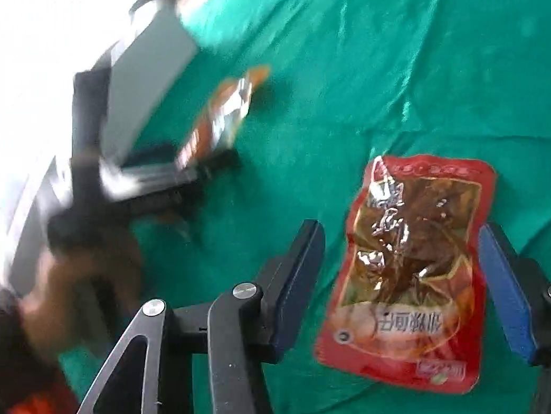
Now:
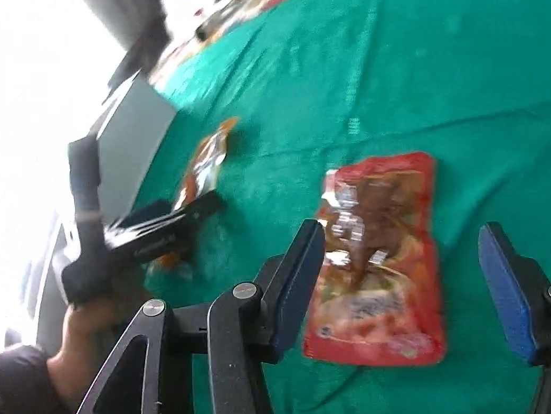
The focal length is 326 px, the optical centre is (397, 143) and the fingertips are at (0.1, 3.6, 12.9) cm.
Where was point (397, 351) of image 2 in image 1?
[425, 374]
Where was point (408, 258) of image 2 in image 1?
[456, 278]
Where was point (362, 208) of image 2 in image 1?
[409, 210]
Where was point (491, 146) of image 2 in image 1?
out of view
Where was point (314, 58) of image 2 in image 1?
[366, 24]
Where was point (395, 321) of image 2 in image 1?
[428, 342]
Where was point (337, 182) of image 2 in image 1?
[380, 172]
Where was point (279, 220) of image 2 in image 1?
[304, 199]
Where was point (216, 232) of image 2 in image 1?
[226, 193]
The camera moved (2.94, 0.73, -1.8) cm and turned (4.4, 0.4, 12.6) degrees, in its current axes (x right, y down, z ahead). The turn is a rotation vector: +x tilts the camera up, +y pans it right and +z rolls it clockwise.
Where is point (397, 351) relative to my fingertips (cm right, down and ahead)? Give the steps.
In image 1: (425, 374)
Lens distortion: too large to triangulate
Estimated depth: about 11.4 cm
Right of the camera: about 0.0 cm
Down from the camera: about 8.5 cm
Offset = (right, down, depth) - fingertips = (0.0, 8.5, 11.4) - (0.1, 3.6, 12.9) = (-0.1, 4.9, -1.5) cm
Would the fingertips close on that exact spot? no
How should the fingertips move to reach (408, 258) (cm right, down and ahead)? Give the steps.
In image 1: (456, 278)
Lens distortion: small
Without the rotation = (456, 278) rotated by (-4.4, -0.4, -12.6) degrees = (487, 291)
Disparity in x = 487 - 408 = 79 px
Pixels from centre = 487 - 397 = 90 px
Depth = (focal length * move right - pixels from centre * move ahead) / disparity = (326 * 2.94 - 90 * (-1.8)) / 79 = (958.44 - (-162)) / 79 = 1120.44 / 79 = 14.2 cm
Right of the camera: about 0.5 cm
Down from the camera: about 5.2 cm
Offset = (right, down, depth) - fingertips = (0.5, 5.2, 14.2) - (0.1, 3.6, 12.9) = (0.4, 1.6, 1.3) cm
Would the fingertips close on that exact spot? no
